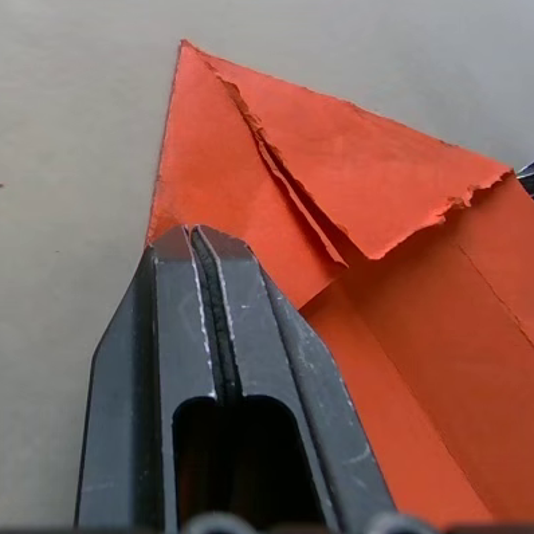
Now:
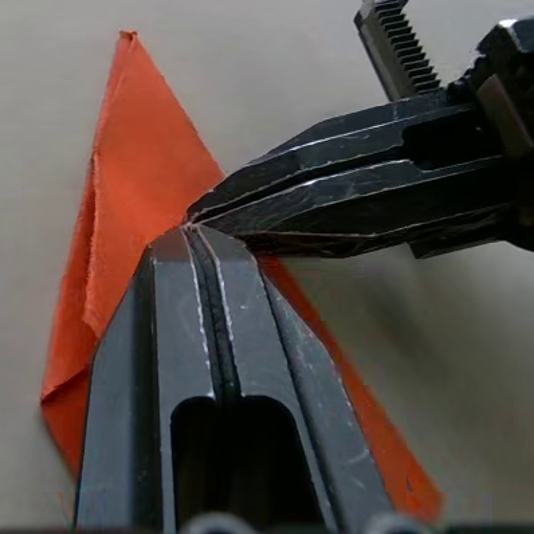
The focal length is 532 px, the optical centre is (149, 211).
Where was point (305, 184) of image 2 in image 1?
moved
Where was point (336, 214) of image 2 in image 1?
moved
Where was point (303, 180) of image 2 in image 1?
moved
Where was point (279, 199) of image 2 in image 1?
moved
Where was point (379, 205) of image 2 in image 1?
moved
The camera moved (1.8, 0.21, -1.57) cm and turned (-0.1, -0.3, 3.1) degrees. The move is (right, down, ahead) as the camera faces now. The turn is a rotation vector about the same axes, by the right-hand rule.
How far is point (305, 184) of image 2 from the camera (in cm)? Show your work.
In image 1: it moved, so can't triangulate
Depth ≈ 11.6 cm
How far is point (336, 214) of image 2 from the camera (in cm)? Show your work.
In image 1: it moved, so can't triangulate
Depth ≈ 11.5 cm
